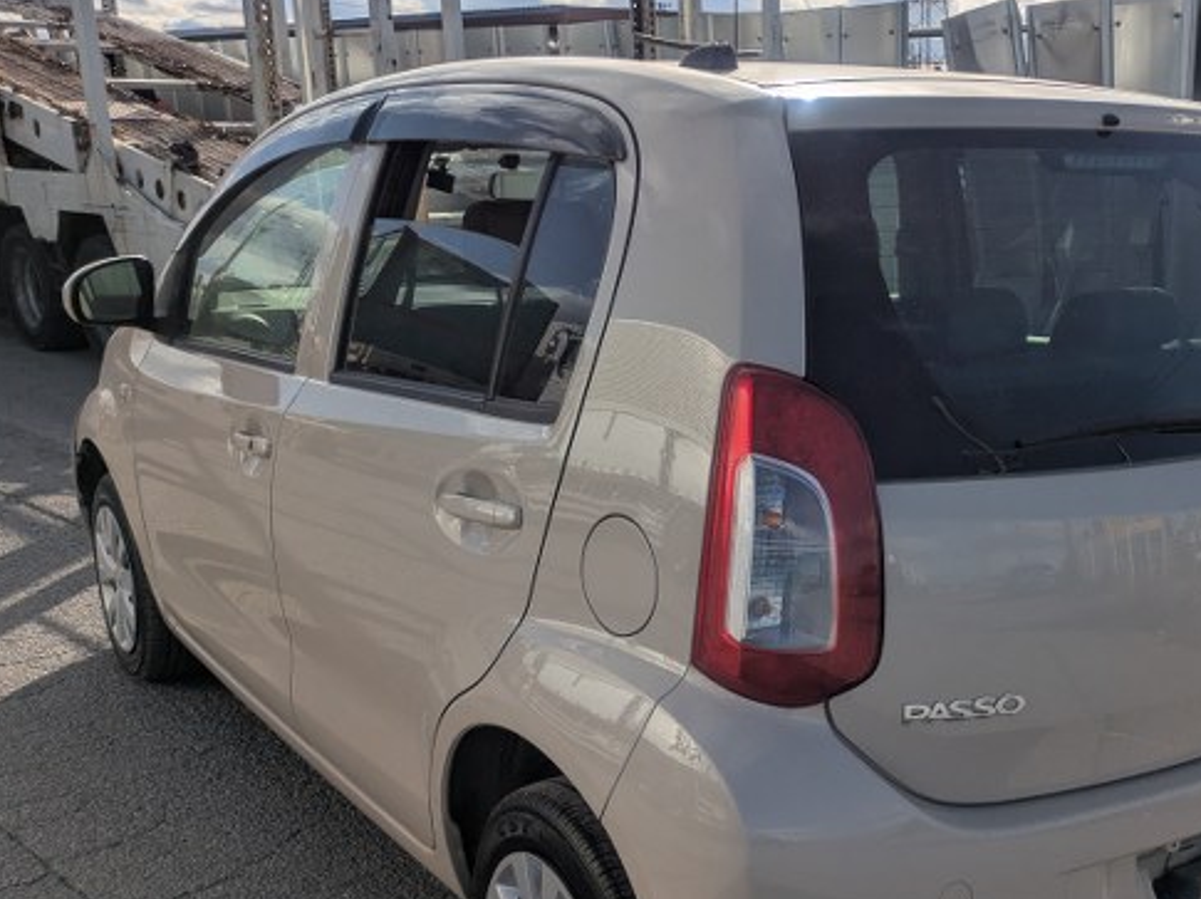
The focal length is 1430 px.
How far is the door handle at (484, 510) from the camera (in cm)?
177.0
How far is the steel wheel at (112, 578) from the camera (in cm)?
379.4
